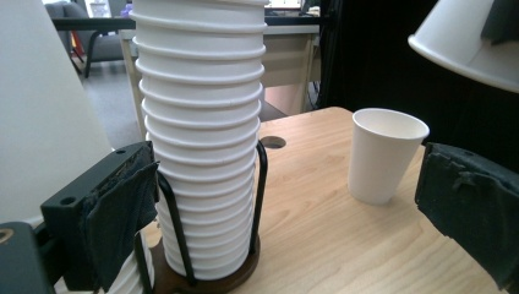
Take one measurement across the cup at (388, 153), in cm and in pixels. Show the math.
True size ≈ 12.4 cm
Opposite edges: (384, 202), (392, 111)
Size in pixels = √((392 − 384)² + (202 − 111)²) = 91 px
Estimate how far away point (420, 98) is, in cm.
120.7
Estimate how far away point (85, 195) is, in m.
0.06
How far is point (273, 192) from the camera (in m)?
0.37
